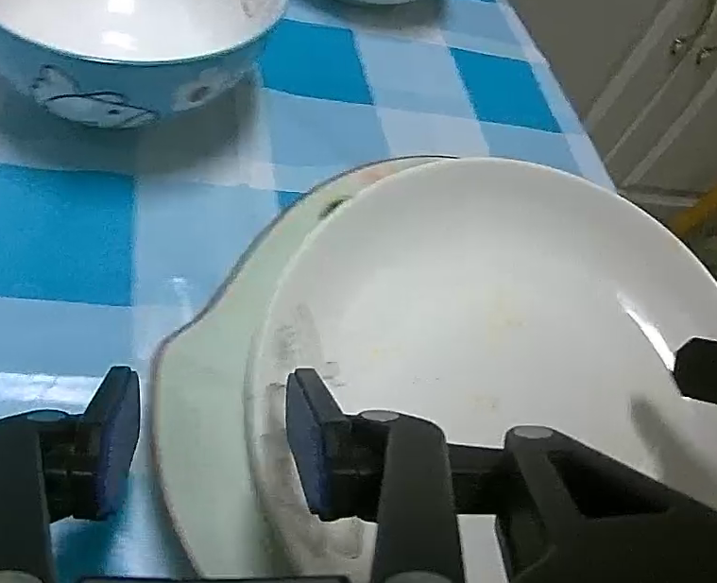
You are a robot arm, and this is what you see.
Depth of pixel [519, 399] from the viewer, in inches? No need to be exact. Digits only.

9

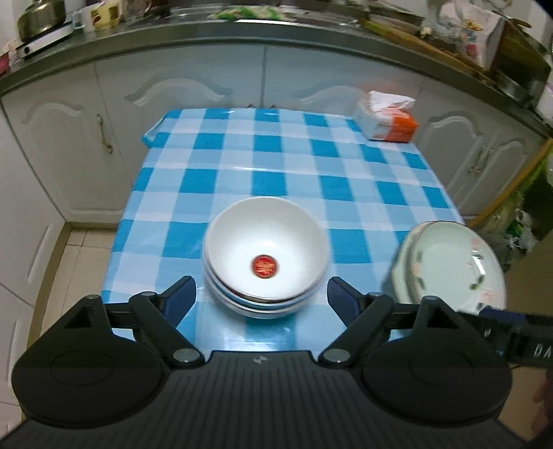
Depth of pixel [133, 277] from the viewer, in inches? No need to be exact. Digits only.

11

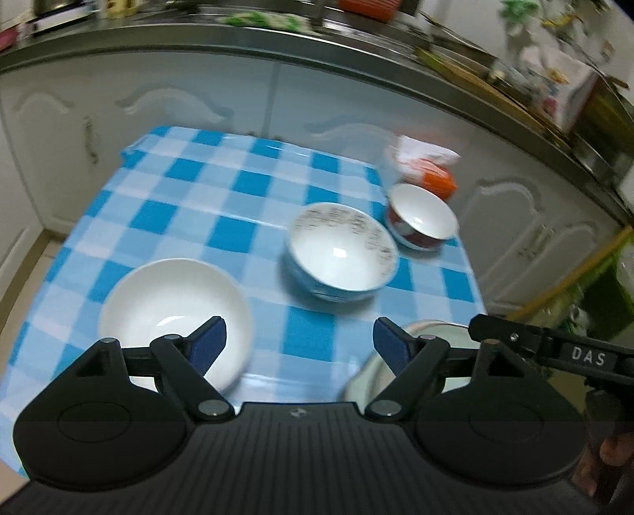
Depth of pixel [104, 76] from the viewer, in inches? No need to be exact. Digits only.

17

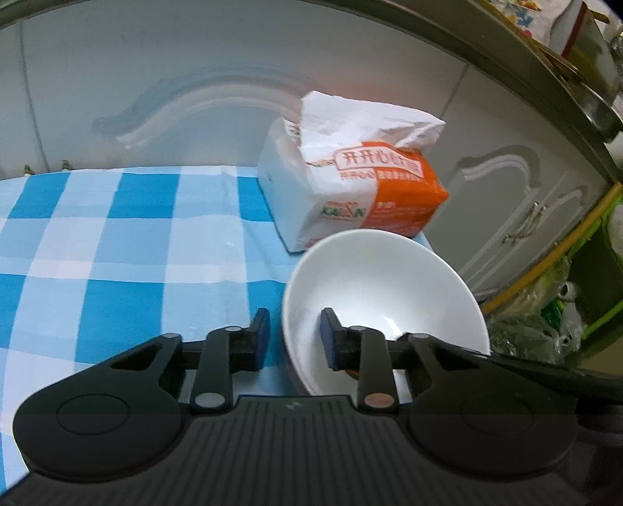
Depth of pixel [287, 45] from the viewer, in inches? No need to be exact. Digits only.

7

